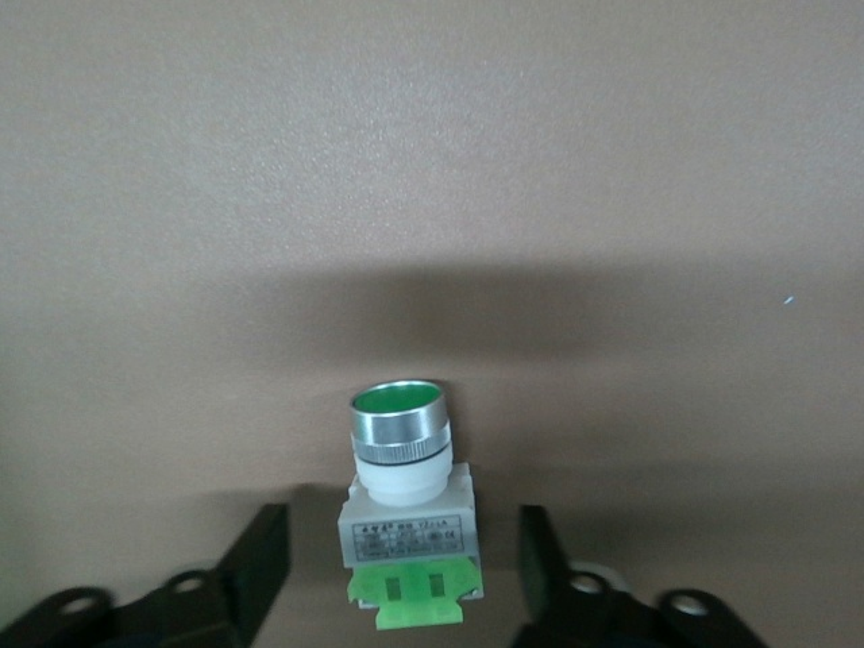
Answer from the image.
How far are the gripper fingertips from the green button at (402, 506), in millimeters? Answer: Approximately 27 mm.
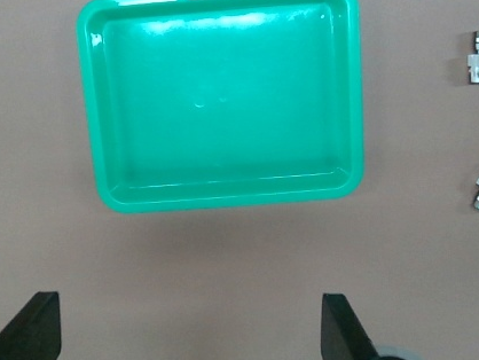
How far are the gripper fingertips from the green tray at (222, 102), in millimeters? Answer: Approximately 411 mm.
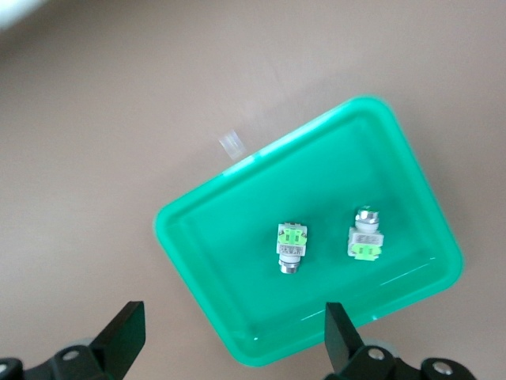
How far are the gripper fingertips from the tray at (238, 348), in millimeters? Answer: Approximately 305 mm.
